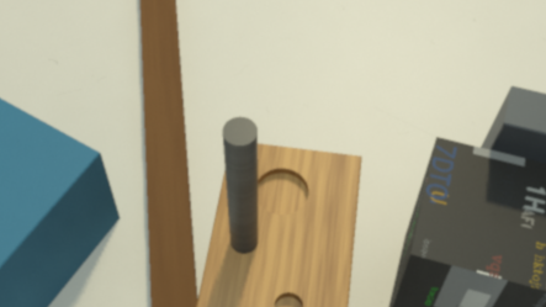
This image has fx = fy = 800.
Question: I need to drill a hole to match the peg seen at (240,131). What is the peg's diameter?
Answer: approximately 1.0 centimeters

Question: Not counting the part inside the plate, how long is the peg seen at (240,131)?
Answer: approximately 6.5 centimeters

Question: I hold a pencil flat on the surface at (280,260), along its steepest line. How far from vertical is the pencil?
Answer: approximately 90°

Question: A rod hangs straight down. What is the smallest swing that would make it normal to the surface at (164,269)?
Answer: approximately 0°

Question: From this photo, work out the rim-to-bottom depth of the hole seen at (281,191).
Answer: approximately 0.3 centimeters

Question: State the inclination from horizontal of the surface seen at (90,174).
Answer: approximately 89°

